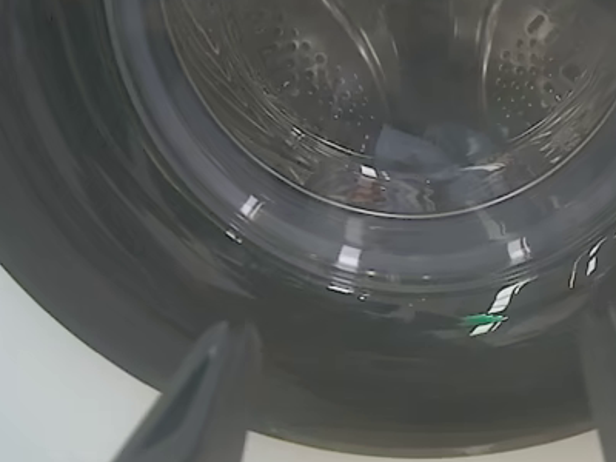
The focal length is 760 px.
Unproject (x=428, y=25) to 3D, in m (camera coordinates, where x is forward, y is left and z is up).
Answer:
(0.420, -0.068, 0.115)

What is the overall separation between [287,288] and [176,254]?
0.221ft

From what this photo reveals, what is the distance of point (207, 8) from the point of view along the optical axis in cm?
43.0

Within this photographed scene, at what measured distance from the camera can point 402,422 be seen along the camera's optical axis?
18.10 inches

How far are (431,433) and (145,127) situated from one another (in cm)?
24.7

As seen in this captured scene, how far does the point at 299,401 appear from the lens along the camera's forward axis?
47.2 cm

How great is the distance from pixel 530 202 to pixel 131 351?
0.26 metres

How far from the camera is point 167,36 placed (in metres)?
0.43

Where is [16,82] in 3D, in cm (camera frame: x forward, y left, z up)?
(41.2, 14.4, 7.5)

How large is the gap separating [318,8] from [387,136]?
0.08 m

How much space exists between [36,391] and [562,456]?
0.38m

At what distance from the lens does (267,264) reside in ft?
1.53

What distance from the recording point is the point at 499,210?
44.5 cm

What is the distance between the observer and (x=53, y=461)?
598mm

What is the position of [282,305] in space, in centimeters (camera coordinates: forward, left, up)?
(46.9, 1.4, -4.6)

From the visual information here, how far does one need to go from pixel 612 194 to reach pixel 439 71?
0.402 feet

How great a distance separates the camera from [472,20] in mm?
412

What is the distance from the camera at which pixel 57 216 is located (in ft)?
1.46
